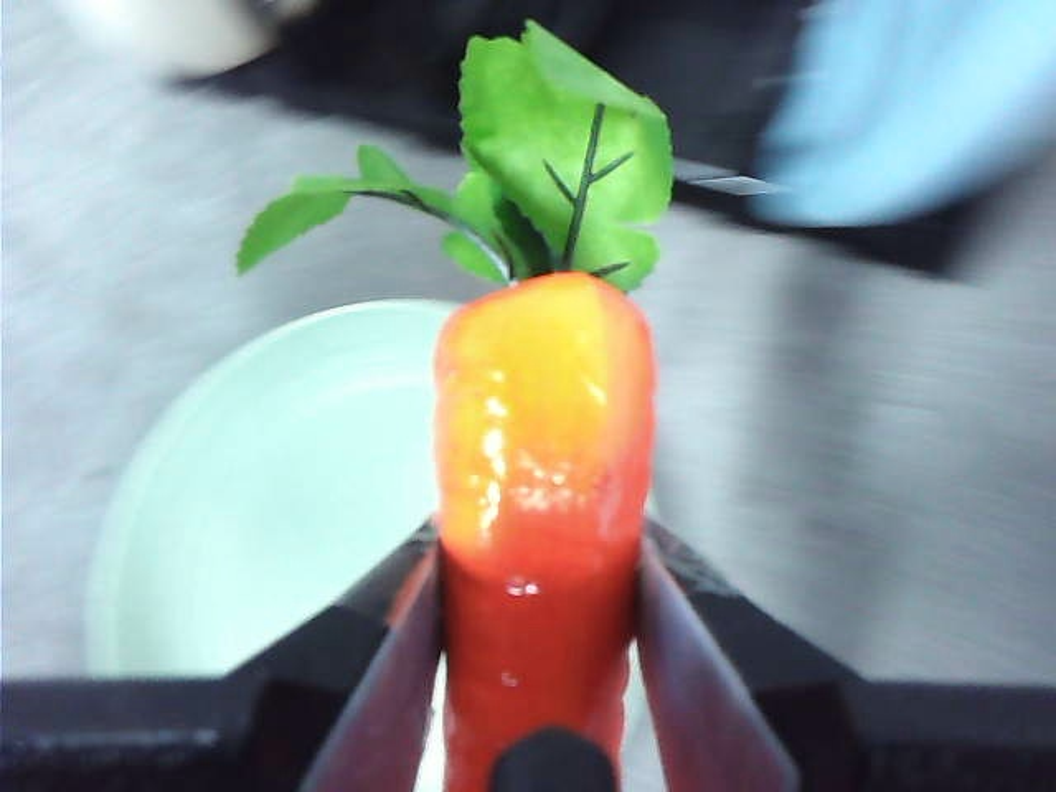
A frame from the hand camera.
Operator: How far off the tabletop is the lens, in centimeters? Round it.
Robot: It's 26 cm up.
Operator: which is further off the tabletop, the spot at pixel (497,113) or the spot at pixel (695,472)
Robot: It's the spot at pixel (497,113).
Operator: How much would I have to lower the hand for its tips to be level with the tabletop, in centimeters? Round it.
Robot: The drop is 13 cm.
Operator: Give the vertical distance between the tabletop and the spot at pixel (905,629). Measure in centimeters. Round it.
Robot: It's 0 cm up.
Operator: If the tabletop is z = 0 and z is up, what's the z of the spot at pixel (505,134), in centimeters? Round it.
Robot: Its height is 16 cm.
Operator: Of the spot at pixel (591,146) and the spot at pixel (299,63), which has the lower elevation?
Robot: The spot at pixel (299,63) is lower.
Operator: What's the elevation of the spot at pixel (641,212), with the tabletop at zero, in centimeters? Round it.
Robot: It's 15 cm up.
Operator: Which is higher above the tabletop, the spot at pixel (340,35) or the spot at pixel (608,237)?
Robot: It's the spot at pixel (608,237).
